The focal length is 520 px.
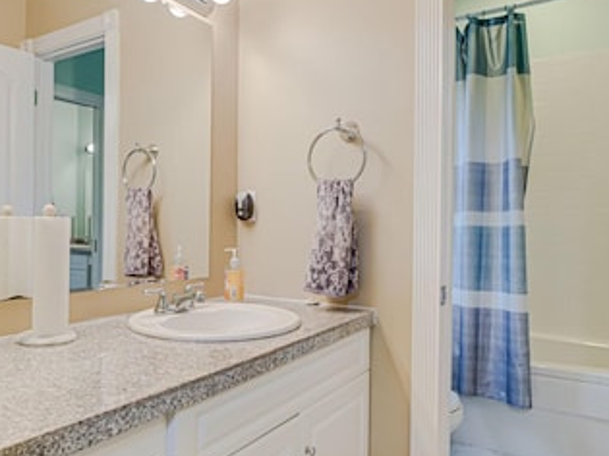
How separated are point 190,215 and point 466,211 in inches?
61.7

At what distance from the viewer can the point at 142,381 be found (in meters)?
0.97

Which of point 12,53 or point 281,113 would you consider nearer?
point 12,53

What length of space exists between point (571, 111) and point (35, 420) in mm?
3210

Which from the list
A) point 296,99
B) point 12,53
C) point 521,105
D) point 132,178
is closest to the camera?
point 12,53

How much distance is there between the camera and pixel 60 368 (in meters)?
1.04

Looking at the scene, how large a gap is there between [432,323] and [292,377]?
561 mm

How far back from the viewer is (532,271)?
326 cm

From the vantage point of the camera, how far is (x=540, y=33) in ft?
10.8

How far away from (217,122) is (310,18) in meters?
0.52

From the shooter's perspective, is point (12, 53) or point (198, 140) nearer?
point (12, 53)

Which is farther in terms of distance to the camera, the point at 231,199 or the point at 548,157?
the point at 548,157

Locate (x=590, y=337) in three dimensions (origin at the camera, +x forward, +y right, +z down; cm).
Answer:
(311, 160, 62)

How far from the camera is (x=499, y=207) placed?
2742 mm

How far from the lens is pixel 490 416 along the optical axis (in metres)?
2.71

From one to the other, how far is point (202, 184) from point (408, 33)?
89 centimetres

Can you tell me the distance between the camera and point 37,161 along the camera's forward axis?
1.32 m

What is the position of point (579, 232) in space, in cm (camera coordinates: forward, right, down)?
(314, 155, 3)

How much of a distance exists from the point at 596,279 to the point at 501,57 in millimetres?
1361

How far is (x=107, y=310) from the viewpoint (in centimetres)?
156

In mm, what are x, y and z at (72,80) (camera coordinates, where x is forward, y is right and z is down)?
(1422, -667, -423)

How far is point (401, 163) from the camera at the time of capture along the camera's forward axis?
1764 millimetres

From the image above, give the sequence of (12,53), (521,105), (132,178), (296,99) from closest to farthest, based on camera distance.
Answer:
(12,53) < (132,178) < (296,99) < (521,105)
